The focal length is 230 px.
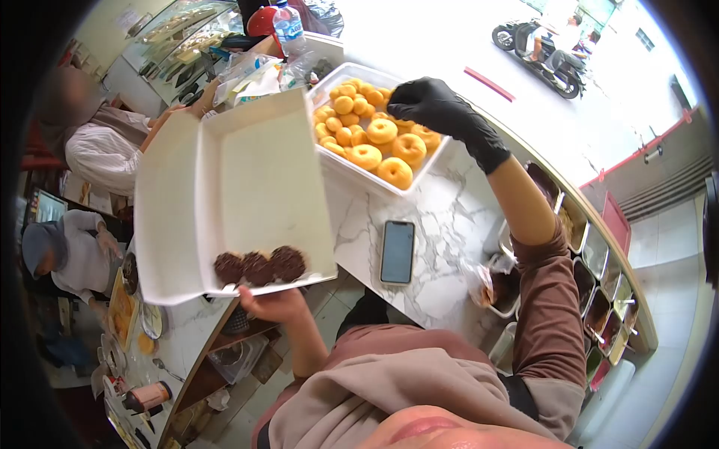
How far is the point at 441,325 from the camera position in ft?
1.664

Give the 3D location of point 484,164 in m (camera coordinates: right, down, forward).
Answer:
(0.126, -0.072, 0.220)

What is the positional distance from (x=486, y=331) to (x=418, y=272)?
10.12 inches

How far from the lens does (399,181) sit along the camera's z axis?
0.445 metres

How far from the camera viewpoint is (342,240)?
55.9 centimetres

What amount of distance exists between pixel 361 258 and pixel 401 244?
0.324 ft

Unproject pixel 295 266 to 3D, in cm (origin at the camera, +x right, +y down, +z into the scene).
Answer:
(-9.7, 4.7, 29.5)

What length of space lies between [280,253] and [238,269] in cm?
6.9

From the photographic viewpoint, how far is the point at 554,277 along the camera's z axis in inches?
8.29

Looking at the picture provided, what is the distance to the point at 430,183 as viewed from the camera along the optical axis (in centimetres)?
57.4

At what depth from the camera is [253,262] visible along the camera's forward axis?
286 millimetres

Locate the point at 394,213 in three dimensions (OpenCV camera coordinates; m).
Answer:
(0.063, -0.044, 0.563)

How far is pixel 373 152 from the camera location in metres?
0.472

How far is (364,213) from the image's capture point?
56.7 cm

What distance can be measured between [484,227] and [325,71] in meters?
0.701

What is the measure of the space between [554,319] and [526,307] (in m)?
0.048

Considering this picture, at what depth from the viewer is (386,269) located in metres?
0.530
